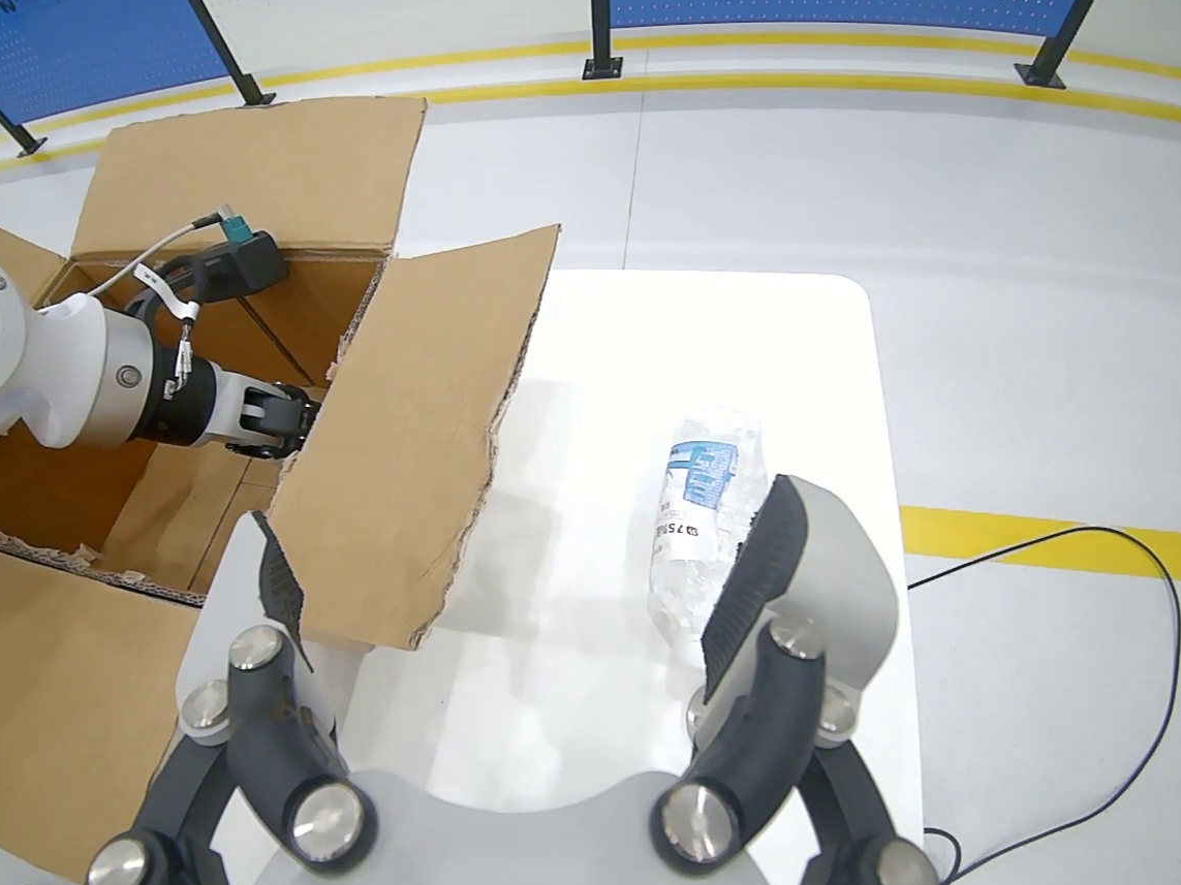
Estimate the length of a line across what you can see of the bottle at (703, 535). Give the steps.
Physical span ≈ 17.7 cm
Edge pixels: (676, 655), (732, 410)
Apparent span = √((732 − 676)² + (655 − 410)²) = 251 px
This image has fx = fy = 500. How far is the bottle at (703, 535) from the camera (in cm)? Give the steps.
Depth = focal length × physical span / apparent span = 500 × 17.7 / 251 = 35.3 cm
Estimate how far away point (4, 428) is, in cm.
23.8
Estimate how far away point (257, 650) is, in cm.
7.8
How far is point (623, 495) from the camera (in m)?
0.40
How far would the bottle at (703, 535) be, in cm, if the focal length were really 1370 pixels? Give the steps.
Depth = focal length × physical span / apparent span = 1370 × 17.7 / 251 = 96.6 cm
